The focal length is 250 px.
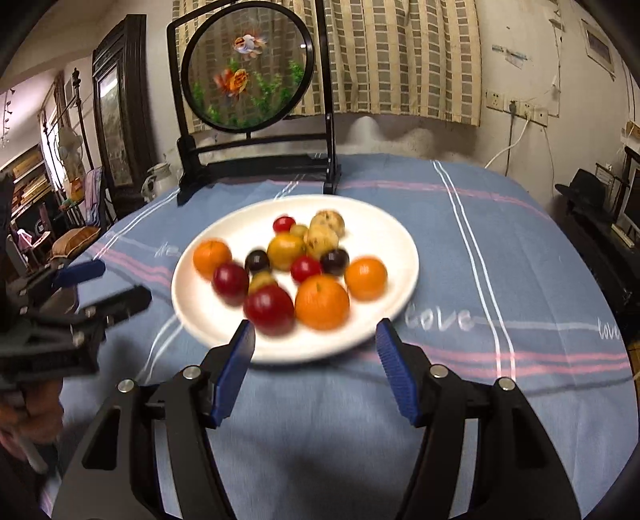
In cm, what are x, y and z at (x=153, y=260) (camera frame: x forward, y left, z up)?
(31.2, 24.8, 0.2)

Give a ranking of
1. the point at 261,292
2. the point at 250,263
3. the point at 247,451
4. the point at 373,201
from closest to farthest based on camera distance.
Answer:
the point at 247,451, the point at 261,292, the point at 250,263, the point at 373,201

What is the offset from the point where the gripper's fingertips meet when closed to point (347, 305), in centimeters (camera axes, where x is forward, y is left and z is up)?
(6.0, -2.2, 0.2)

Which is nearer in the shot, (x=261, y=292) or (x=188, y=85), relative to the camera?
(x=261, y=292)

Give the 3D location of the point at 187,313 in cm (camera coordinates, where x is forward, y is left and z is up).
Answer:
(19.2, 11.5, -4.6)

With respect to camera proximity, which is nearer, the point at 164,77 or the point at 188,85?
the point at 188,85

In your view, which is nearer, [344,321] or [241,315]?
[344,321]

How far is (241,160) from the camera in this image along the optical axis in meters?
0.483

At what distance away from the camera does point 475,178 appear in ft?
1.380

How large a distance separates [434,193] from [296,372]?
35.6 centimetres

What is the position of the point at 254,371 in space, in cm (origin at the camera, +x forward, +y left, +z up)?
(17.7, 5.0, -8.8)

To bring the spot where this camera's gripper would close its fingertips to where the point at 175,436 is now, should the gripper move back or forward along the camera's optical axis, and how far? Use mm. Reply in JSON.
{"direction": "back", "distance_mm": 85}

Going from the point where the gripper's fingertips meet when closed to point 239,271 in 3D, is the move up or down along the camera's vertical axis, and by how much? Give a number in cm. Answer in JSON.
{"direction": "up", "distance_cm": 2.7}

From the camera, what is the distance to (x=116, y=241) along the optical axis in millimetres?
365

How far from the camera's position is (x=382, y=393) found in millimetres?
153

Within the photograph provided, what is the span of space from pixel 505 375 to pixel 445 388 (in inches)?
5.39

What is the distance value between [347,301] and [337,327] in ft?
0.081

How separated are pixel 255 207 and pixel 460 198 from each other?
328 mm

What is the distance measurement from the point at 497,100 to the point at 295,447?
4.032 ft

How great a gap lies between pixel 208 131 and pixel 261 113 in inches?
38.84

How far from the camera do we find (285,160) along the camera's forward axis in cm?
46.2

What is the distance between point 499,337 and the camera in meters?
0.162

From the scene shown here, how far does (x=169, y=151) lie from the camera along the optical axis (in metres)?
1.275

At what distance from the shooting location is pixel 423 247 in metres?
0.275

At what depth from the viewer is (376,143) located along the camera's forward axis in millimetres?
968

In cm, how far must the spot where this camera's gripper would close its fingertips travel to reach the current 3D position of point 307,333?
7.1

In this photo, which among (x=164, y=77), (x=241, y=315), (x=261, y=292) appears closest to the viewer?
(x=261, y=292)
